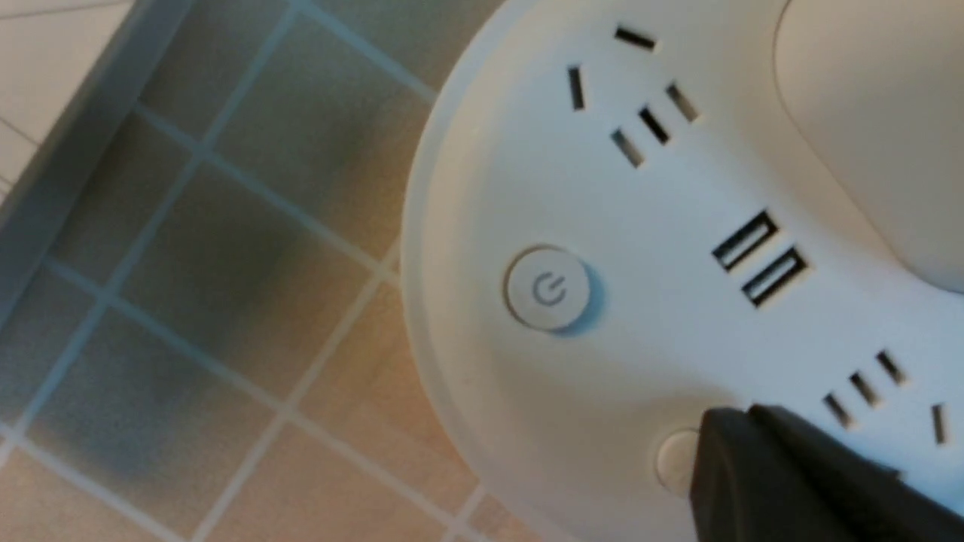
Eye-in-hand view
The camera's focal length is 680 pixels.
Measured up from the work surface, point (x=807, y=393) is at 3.1 cm.
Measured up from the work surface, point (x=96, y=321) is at 0.0 cm.
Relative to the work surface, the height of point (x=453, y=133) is 2.8 cm.
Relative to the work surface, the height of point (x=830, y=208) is 3.1 cm.
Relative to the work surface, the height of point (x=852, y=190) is 3.3 cm.
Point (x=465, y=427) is 2.7 cm above the work surface.
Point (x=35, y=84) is 3.6 cm above the work surface.
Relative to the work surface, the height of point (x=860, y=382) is 3.1 cm.
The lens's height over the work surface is 15.0 cm.
